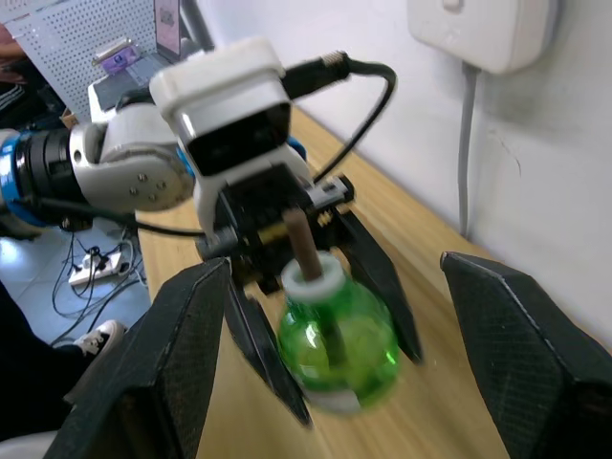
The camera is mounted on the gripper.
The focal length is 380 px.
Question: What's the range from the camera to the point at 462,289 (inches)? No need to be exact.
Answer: About 4 inches

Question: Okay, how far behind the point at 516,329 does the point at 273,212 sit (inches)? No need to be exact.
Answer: About 4 inches

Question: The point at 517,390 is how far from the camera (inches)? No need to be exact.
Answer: About 3 inches

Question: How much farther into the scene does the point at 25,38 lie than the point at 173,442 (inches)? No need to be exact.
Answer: About 39 inches

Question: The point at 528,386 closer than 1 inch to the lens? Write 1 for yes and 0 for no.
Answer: 0

